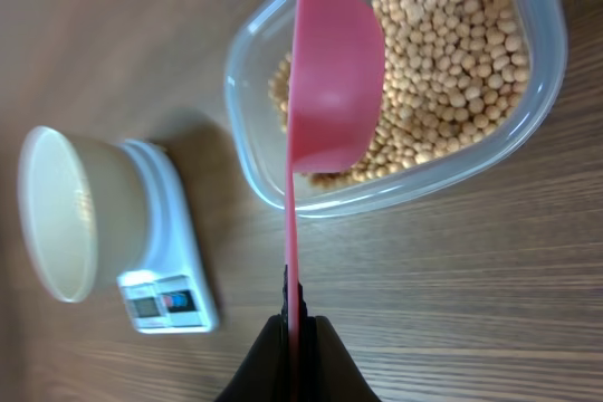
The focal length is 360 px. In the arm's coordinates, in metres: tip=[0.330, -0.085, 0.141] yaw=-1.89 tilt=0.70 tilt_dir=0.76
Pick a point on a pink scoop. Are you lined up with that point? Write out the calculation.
Pink scoop: pixel (340, 56)
Where the gripper would land if lowered straight down: (455, 235)
Gap right in the picture ≈ -0.008 m
Gap up in the picture ≈ 0.077 m
Picture right, in the arm's axes = (cos(yaw), sin(yaw)) = (cos(-1.89), sin(-1.89)) = (-0.314, -0.949)
Picture up, in the arm's axes = (-sin(yaw), cos(yaw)) = (0.949, -0.314)
Move = gap right * picture right + gap up * picture up = -0.008 * (-0.314, -0.949) + 0.077 * (0.949, -0.314) = (0.076, -0.017) m
Goal = tip + move = (0.330, -0.085) + (0.076, -0.017) = (0.406, -0.102) m
Length of the move = sqrt(0.076^2 + (-0.017)^2) = 0.078 m
Lined up (within 0.02 m)? 0.078 >= 0.02, so no
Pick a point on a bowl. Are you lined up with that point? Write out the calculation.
Bowl: pixel (262, 40)
Where the gripper would land if lowered straight down: (455, 235)
Gap right in the picture ≈ -0.096 m
Gap up in the picture ≈ 0.113 m
Picture right, in the arm's axes = (cos(yaw), sin(yaw)) = (cos(-1.89), sin(-1.89)) = (-0.314, -0.949)
Picture up, in the arm's axes = (-sin(yaw), cos(yaw)) = (0.949, -0.314)
Move = gap right * picture right + gap up * picture up = -0.096 * (-0.314, -0.949) + 0.113 * (0.949, -0.314) = (0.137, 0.056) m
Goal = tip + move = (0.330, -0.085) + (0.137, 0.056) = (0.467, -0.029) m
Length of the move = sqrt(0.137^2 + 0.056^2) = 0.148 m
Lined up (within 0.02 m)? 0.148 >= 0.02, so no
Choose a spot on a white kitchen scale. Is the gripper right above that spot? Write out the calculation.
White kitchen scale: pixel (168, 299)
Where the gripper would land if lowered straight down: (455, 235)
Gap right in the picture ≈ -0.286 m
Gap up in the picture ≈ -0.108 m
Picture right, in the arm's axes = (cos(yaw), sin(yaw)) = (cos(-1.89), sin(-1.89)) = (-0.314, -0.949)
Picture up, in the arm's axes = (-sin(yaw), cos(yaw)) = (0.949, -0.314)
Move = gap right * picture right + gap up * picture up = -0.286 * (-0.314, -0.949) + (-0.108) * (0.949, -0.314) = (-0.013, 0.305) m
Goal = tip + move = (0.330, -0.085) + (-0.013, 0.305) = (0.317, 0.220) m
Length of the move = sqrt((-0.013)^2 + 0.305^2) = 0.305 m
Lined up (within 0.02 m)? 0.305 >= 0.02, so no
